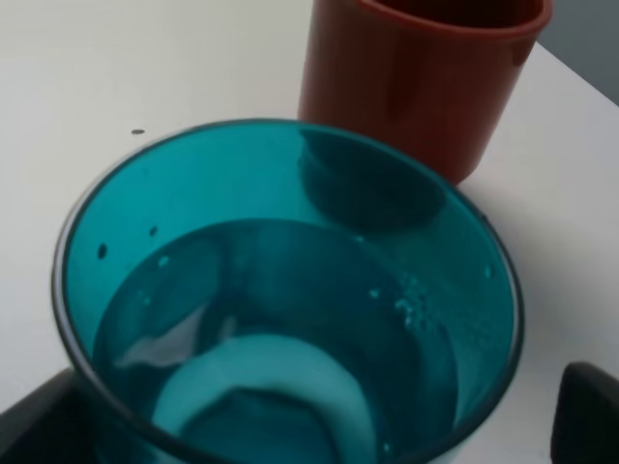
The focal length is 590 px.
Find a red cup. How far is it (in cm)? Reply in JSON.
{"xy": [413, 74], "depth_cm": 18.5}
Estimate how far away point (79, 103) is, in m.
0.263
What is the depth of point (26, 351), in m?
0.180
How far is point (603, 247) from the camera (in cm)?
24.8
